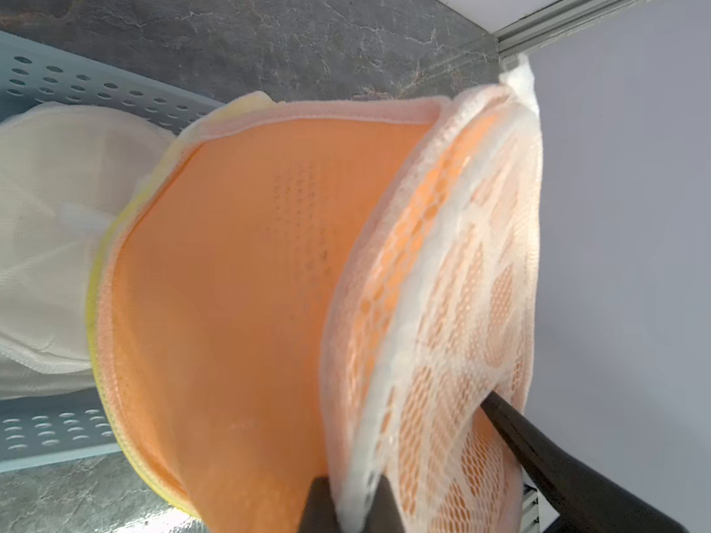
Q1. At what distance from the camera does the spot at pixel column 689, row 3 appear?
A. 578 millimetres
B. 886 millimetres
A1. A.

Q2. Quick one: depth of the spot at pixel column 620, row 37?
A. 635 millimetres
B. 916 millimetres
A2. A.

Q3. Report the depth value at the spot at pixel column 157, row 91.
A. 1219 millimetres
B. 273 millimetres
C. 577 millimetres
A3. B.

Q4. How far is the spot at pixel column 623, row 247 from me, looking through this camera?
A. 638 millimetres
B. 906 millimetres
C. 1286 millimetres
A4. A.

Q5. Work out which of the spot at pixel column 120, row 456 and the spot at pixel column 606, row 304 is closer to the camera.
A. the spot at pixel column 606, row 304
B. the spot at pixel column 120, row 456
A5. B.

